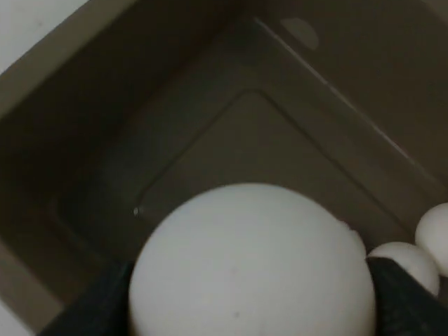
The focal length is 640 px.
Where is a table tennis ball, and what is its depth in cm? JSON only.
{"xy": [251, 294], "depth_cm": 8.0}
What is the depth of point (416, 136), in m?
0.360
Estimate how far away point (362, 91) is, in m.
0.364
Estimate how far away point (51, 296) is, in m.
0.235
